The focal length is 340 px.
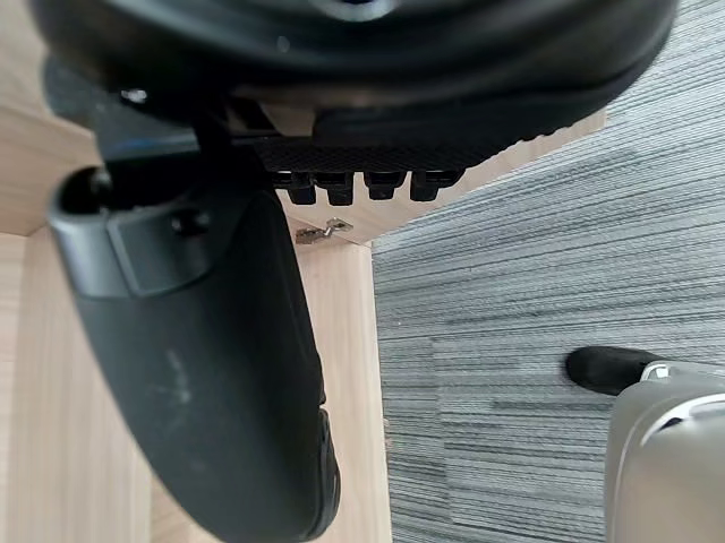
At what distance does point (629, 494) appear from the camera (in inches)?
6.94

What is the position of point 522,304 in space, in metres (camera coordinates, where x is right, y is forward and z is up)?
(0.261, 0.579, -0.049)

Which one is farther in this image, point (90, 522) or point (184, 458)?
point (90, 522)

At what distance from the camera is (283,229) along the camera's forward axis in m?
0.068

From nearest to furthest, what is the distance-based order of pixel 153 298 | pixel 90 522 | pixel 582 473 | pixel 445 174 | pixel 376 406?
pixel 153 298 < pixel 445 174 < pixel 90 522 < pixel 582 473 < pixel 376 406

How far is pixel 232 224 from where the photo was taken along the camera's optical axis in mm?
52

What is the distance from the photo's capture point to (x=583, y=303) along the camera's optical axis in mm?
533

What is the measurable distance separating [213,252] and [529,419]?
62.5 centimetres

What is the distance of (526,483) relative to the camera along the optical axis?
0.546 meters

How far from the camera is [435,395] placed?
0.639 metres

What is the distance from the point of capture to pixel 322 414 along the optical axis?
0.080 meters

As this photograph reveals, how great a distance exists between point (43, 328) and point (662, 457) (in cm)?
55.8

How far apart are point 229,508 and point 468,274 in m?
0.607

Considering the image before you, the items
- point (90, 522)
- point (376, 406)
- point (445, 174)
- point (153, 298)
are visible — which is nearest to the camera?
point (153, 298)

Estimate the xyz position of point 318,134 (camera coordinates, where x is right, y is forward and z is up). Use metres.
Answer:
(-0.009, 0.060, 0.025)

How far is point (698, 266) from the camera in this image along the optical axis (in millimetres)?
467

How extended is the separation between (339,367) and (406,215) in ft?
1.041

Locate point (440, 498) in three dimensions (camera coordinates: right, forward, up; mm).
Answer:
(128, 612, -398)

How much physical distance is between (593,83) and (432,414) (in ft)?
2.154

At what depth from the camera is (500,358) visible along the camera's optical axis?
58.8 cm

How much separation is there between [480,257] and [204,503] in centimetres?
61.3

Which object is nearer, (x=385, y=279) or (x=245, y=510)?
(x=245, y=510)

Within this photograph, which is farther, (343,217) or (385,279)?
(385,279)
